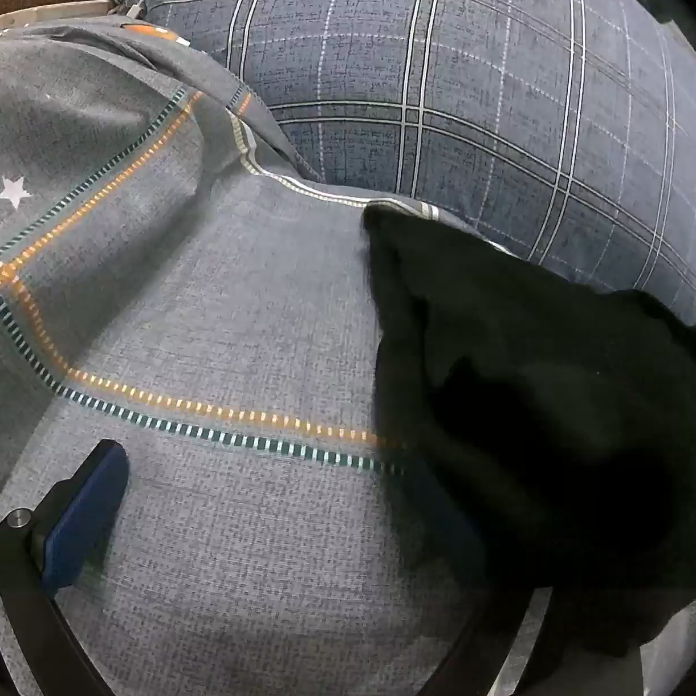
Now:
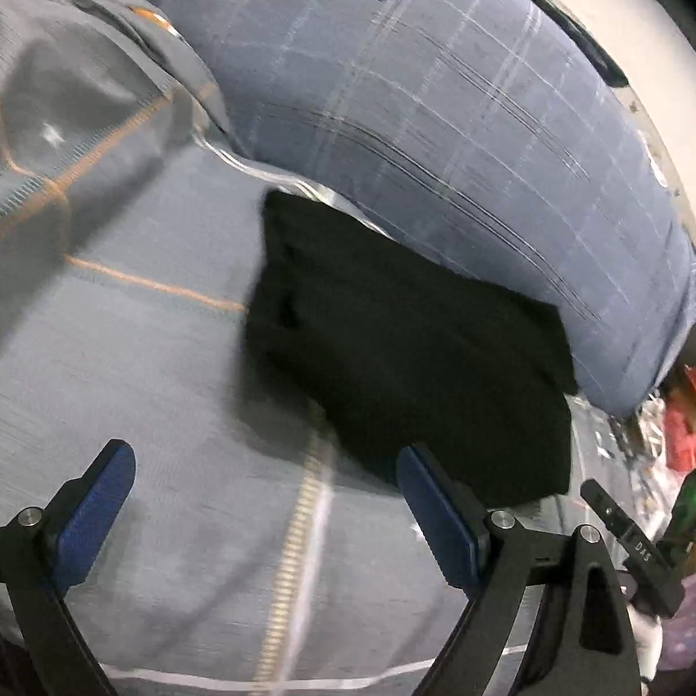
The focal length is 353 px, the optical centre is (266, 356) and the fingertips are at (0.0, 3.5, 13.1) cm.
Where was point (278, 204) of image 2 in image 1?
[385, 223]
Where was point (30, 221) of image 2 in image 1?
out of view
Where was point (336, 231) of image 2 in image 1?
[465, 257]
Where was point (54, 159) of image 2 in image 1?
[16, 227]
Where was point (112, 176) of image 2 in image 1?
[117, 233]
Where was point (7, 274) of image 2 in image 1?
out of view
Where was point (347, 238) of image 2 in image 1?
[484, 269]
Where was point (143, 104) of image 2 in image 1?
[155, 125]
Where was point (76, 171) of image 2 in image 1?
[57, 237]
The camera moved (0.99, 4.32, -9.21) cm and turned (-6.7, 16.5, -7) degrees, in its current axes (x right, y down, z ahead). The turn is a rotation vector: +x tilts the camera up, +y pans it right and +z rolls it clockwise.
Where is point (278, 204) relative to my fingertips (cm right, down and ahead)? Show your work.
Same point in image 1: (385, 223)
Lens distortion: too large to triangulate
Depth ≈ 29.7 cm
Right of the camera ≈ 1.0 cm
Down from the camera ≈ -13.7 cm
From the fingertips = (right, down, depth) − fingertips = (1.0, -13.7, 29.7) − (0.0, 3.5, 13.1) = (1.0, -17.2, 16.6) cm
Between the fingers? no
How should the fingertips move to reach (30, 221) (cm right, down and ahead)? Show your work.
Same point in image 1: out of view, so can't triangulate
Depth ≈ 14.7 cm
Right of the camera ≈ -12.6 cm
Down from the camera ≈ -7.2 cm
From the fingertips = (right, down, depth) − fingertips = (-12.6, -7.2, 14.7) − (0.0, 3.5, 13.1) = (-12.6, -10.7, 1.6) cm
Between the fingers? no
